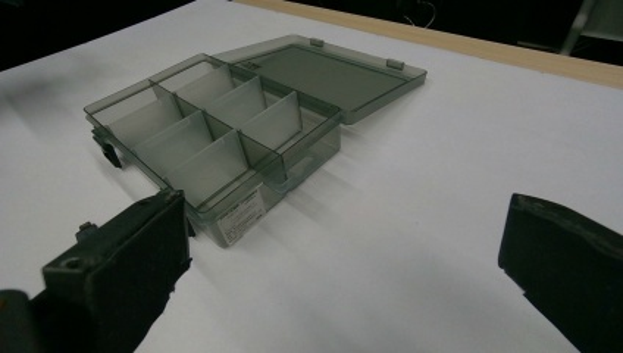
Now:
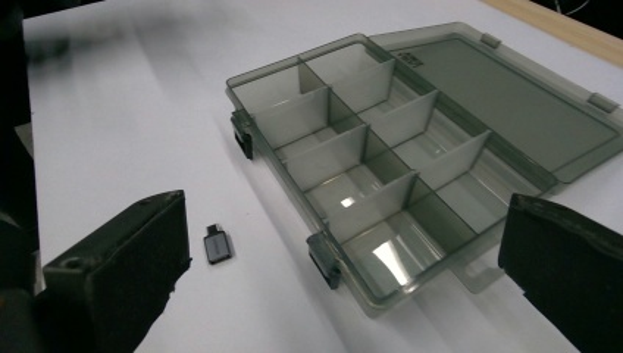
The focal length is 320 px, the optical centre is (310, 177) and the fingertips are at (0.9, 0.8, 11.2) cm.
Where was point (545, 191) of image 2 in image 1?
[333, 118]
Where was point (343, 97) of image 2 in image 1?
[184, 97]
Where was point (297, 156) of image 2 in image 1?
[143, 144]
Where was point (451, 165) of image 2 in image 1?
[276, 125]
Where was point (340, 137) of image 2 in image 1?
[180, 123]
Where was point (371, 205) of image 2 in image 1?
[208, 163]
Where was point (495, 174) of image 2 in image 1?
[314, 124]
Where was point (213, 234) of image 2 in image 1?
[84, 229]
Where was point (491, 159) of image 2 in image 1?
[308, 114]
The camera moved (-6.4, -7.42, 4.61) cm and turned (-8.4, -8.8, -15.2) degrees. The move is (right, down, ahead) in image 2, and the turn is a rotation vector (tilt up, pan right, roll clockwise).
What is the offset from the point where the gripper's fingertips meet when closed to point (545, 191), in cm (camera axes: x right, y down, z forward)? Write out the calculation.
In image 1: (333, 118)
Lens distortion: small
Corrected for the turn = (333, 118) rotated by (8.4, 8.8, 15.2) degrees = (407, 81)
Shift in x = 407 - 545 = -138 px
Pixels from centre = 407 - 310 = 97 px
Depth = (focal length × move right - pixels from centre × move ahead) / shift = (320 × (-6.4) - 97 × 4.61) / (-138) = (-2048 - 447.17) / (-138) = -2495.17 / (-138) = 18.1 cm
Right of the camera ≈ 13.5 cm
Down from the camera ≈ 0.8 cm
From the fingertips = (right, down, depth) - fingertips = (13.5, 0.8, 18.1) - (0.9, 0.8, 11.2) = (12.6, 0.0, 6.9) cm
Is that point where the fingertips would close? no
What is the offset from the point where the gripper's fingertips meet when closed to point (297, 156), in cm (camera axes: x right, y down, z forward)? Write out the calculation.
In image 1: (143, 144)
Lens distortion: small
Corrected for the turn = (143, 144) rotated by (8.4, 8.8, 15.2) degrees = (216, 64)
Shift in y = 64 - 156 = -92 px
Pixels from centre = 64 - 177 = -113 px
Depth = (focal length × move down - pixels from centre × move ahead) / shift = (320 × (-7.42) - (-113) × 4.61) / (-92) = (-2374.4 - (-520.93)) / (-92) = -1853.47 / (-92) = 20.1 cm
Right of the camera = (x - centre x) × depth / focal length = (297 - 310) × 20.1 / 320 = -0.8 cm
Down from the camera = (y - centre y) × depth / focal length = (156 - 177) × 20.1 / 320 = -1.3 cm
From the fingertips = (right, down, depth) - fingertips = (-0.8, -1.3, 20.1) - (0.9, 0.8, 11.2) = (-1.7, -2.1, 8.9) cm
Is that point where the fingertips would close? no
